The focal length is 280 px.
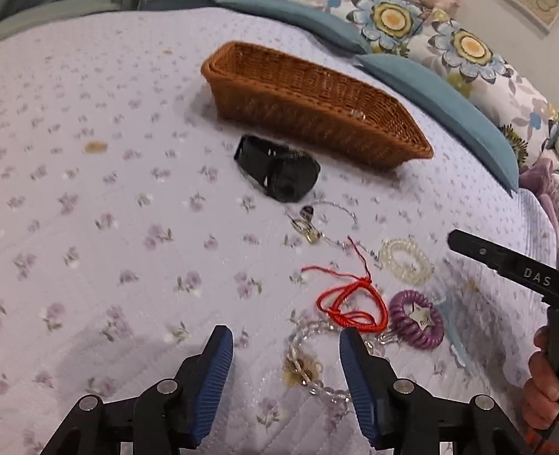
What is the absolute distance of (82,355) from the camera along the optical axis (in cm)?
9.9

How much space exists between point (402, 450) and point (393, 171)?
1.186ft

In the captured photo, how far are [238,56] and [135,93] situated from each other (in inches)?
6.62

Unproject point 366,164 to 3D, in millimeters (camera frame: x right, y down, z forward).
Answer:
(110, -82, 340)

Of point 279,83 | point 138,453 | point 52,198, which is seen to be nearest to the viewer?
point 138,453

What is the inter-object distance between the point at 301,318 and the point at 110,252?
120mm

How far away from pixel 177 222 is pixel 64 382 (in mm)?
119

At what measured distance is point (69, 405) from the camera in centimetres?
8.0

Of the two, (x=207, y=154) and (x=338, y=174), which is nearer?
(x=207, y=154)

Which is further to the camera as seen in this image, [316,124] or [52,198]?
[316,124]

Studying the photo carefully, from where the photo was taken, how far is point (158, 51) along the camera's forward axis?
0.40m

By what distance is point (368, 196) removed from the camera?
29.0cm

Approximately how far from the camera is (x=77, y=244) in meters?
0.13

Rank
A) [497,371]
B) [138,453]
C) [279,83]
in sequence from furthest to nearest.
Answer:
[279,83] → [497,371] → [138,453]

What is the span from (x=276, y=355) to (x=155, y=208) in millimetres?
120

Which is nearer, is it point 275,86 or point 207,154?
point 207,154

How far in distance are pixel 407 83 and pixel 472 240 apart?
0.71 m

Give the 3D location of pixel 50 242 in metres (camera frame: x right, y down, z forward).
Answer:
(-0.138, 0.004, 0.126)

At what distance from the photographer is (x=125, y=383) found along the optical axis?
0.326ft

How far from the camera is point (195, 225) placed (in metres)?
0.18

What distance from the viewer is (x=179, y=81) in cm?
33.3

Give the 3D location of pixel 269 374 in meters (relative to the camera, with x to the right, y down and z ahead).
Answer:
(-0.006, 0.074, 0.128)

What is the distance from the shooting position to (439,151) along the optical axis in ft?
1.81
